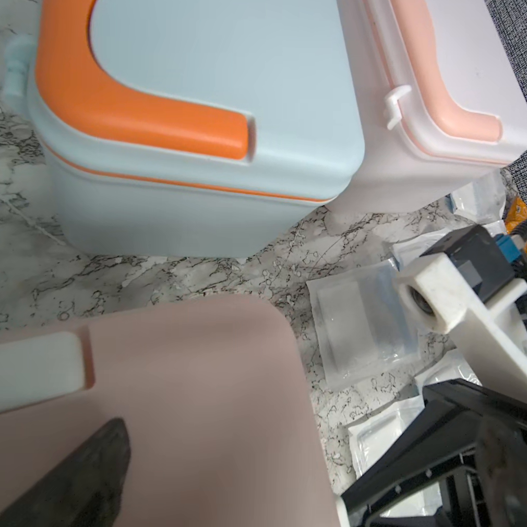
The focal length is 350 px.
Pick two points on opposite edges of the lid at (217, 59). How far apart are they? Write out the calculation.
Real size ≈ 13.3 cm
Endpoints: (37, 59), (347, 59)
Apparent size = 347 − 37 = 310 px
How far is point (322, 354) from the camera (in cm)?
29.9
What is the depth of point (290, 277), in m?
0.305
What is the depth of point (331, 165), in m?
0.169
